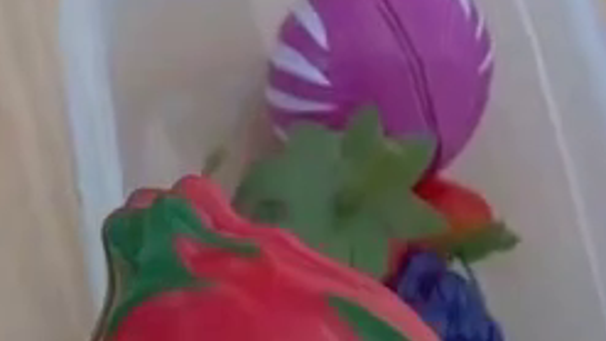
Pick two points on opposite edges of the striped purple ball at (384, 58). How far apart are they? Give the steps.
Physical span ≈ 5.0 cm
Endpoints: (280, 31), (489, 85)
Apparent span = √((489 - 280)² + (85 - 31)²) = 216 px
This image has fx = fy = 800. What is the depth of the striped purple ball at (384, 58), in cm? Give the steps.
Distance = focal length × physical span / apparent span = 800 × 5.0 / 216 = 18.5 cm
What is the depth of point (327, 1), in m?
0.178
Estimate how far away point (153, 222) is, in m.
0.088
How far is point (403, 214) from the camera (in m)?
0.173
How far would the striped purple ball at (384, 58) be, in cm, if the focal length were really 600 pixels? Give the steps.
Distance = focal length × physical span / apparent span = 600 × 5.0 / 216 = 13.9 cm
